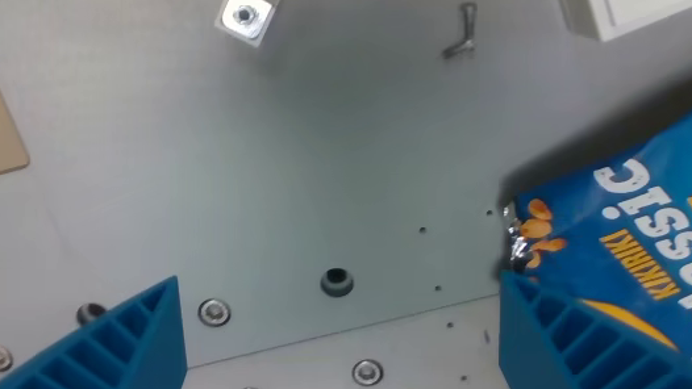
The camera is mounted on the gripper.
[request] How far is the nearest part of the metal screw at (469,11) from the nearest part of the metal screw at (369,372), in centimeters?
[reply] approx. 17.6 cm
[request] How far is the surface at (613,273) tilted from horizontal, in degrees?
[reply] approx. 8 degrees
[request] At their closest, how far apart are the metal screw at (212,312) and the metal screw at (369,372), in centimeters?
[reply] approx. 7.7 cm
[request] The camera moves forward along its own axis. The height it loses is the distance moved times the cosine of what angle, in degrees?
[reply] approx. 20 degrees
